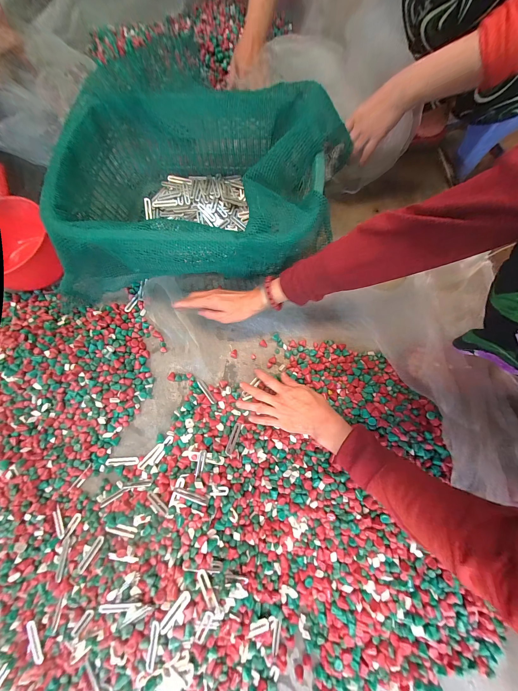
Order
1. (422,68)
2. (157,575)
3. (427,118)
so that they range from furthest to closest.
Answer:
(427,118) → (422,68) → (157,575)

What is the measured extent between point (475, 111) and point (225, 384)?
776 millimetres

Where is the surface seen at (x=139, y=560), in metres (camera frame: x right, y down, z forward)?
(-0.181, 0.326, 0.372)

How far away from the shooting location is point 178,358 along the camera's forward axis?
1.623ft

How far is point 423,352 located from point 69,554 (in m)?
0.711

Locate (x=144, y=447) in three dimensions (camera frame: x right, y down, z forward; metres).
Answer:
(-0.214, 0.191, 0.460)

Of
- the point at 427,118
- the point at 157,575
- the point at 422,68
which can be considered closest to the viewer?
the point at 157,575

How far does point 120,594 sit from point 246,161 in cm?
83.0

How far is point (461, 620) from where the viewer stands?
377 mm

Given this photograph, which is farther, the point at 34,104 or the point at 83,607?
the point at 34,104

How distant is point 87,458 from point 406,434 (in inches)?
22.16

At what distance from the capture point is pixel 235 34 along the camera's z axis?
629 millimetres

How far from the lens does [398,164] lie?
59.0 cm

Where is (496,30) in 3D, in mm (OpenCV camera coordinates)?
(334, -443, 345)

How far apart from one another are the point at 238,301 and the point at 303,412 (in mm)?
209

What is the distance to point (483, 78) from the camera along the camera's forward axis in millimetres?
386

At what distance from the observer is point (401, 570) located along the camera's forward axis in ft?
1.205

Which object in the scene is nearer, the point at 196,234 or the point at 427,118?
the point at 196,234

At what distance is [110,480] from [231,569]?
0.257 meters

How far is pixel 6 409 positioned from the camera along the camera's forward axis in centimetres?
43.8

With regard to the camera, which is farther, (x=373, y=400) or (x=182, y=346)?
(x=182, y=346)

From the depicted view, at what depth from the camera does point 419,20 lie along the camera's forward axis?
1.398 ft

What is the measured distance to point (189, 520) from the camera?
37.2 cm
